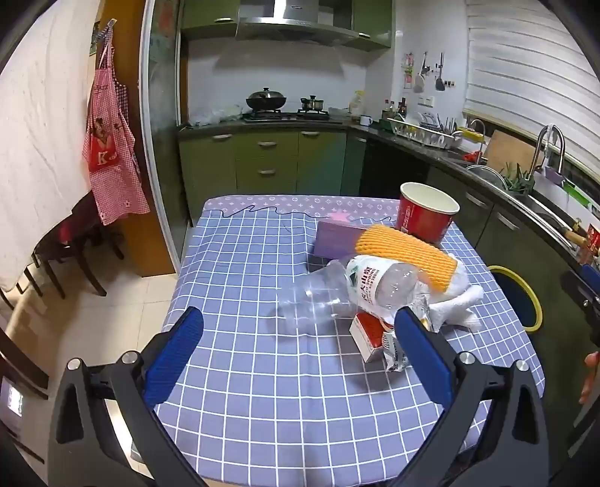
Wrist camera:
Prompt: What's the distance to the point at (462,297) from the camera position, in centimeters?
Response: 24.3

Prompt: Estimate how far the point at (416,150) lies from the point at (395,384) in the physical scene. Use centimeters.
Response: 119.8

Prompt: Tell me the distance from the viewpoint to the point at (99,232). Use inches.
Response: 56.4

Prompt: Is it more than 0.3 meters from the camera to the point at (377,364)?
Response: Nope

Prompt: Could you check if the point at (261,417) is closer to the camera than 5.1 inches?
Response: Nope

